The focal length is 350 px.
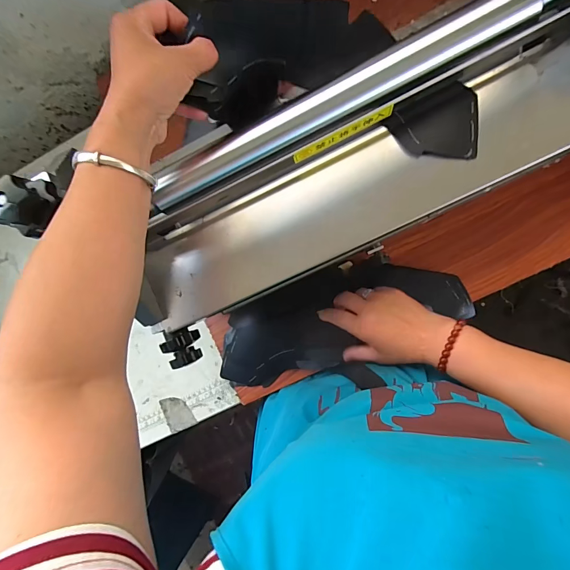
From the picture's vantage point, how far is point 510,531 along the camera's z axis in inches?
5.87

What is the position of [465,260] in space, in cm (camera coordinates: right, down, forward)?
(26.7, -3.6, 51.7)

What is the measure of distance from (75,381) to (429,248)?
47.3cm

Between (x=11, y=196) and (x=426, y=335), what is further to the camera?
(x=426, y=335)

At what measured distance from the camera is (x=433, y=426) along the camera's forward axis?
0.241 meters

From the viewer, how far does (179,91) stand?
28.6 cm

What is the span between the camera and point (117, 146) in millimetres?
260

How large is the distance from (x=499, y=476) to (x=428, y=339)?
229 mm

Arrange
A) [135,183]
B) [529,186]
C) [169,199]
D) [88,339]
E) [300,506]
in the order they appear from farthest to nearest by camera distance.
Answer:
[529,186], [169,199], [135,183], [88,339], [300,506]

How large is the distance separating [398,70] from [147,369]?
554 mm

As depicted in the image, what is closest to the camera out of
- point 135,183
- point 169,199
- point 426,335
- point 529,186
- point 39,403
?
point 39,403

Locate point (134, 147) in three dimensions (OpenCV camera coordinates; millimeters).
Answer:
(-116, -105, 268)

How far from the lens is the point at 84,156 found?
0.256 metres

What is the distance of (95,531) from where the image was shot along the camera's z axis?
0.173 meters

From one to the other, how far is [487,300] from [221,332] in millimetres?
980

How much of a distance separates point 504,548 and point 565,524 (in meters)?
0.039

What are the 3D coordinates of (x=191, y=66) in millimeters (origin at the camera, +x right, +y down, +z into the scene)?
(-77, -179, 287)

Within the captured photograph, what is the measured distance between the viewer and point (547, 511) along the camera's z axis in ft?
0.525

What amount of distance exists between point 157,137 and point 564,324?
4.252 feet

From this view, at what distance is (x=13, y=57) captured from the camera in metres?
0.528

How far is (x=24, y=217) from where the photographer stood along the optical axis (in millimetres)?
263

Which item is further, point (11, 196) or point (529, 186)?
point (529, 186)

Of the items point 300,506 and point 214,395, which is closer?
point 300,506
